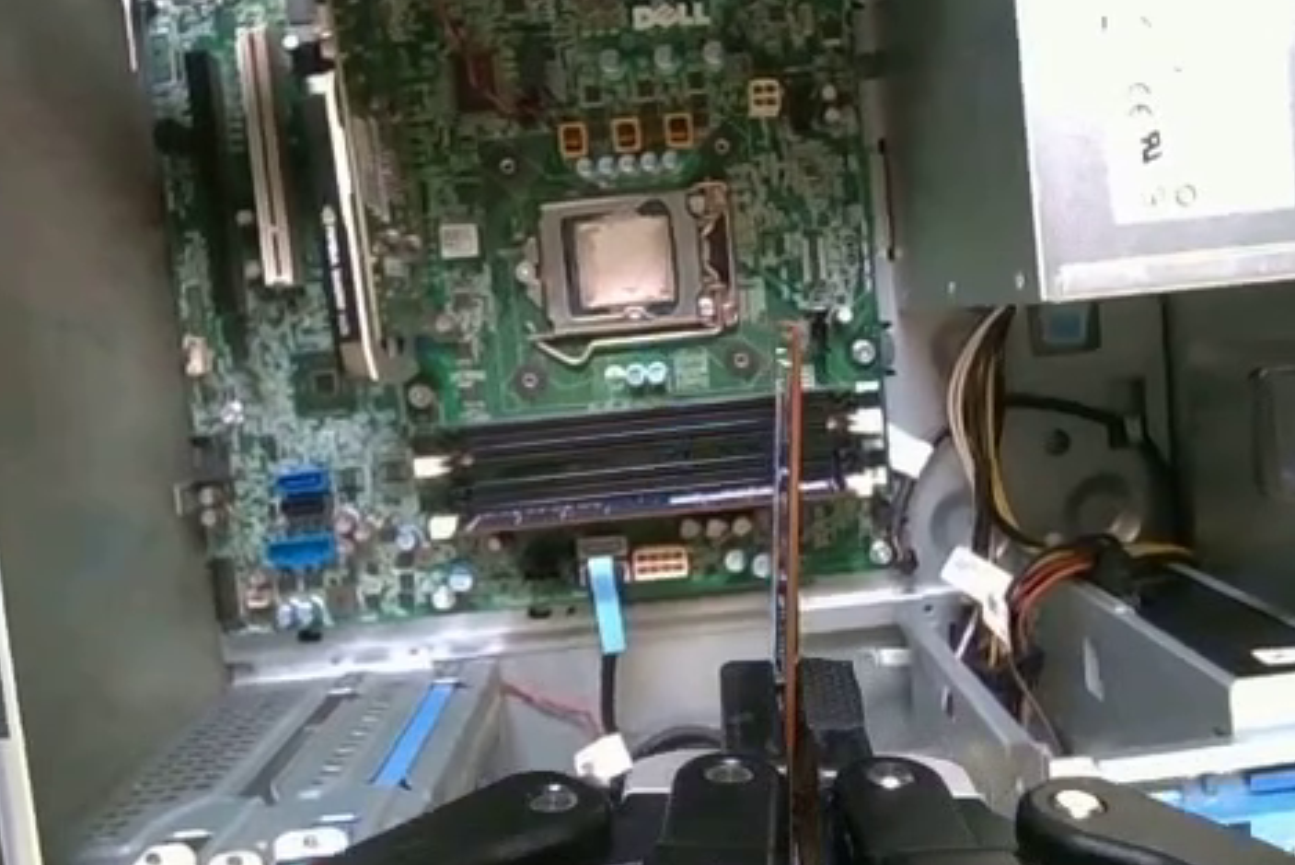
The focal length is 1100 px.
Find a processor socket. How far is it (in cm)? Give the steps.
Pixel: (628, 266)
Endpoints: (528, 285), (734, 258)
Span in the image = sqrt((734 - 528)^2 + (285 - 258)^2) = 208 px
Actual span ≈ 7.2 cm
Depth = focal length * actual span / span in the image = 1100 * 7.2 / 208 = 38.1 cm
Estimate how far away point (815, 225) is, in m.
0.385
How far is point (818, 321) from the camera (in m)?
0.381
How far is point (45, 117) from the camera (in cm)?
31.4
